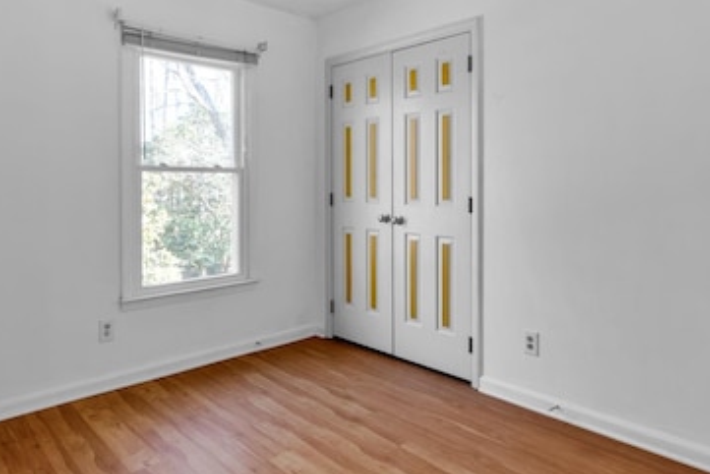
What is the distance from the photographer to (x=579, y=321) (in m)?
2.86

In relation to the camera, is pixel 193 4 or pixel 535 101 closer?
pixel 535 101

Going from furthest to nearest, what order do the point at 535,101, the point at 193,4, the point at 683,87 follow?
the point at 193,4
the point at 535,101
the point at 683,87

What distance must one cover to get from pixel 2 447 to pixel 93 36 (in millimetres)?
2222

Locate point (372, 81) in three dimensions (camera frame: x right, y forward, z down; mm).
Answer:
(128, 3831, -1150)

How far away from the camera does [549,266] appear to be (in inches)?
116

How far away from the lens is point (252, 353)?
399 cm

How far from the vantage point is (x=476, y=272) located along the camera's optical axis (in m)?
3.29

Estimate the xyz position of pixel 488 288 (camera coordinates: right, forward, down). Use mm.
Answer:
(797, 3259, 290)

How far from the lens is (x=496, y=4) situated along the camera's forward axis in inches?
119

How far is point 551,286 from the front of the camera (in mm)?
2956

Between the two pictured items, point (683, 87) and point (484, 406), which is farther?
point (484, 406)

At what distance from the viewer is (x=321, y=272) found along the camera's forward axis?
173 inches

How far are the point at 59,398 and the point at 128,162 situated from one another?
140cm

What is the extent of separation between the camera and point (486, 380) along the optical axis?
3.29 metres

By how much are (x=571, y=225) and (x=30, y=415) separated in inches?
120

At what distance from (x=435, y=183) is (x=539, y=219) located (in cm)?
77

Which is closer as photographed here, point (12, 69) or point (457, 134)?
point (12, 69)

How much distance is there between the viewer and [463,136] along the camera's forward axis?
332 cm

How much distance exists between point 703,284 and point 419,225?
1.67 m

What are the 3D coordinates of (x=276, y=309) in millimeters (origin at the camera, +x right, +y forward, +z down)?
(-605, 4175, 538)

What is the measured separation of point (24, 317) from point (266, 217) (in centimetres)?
167

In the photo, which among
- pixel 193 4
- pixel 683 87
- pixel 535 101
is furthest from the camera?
pixel 193 4
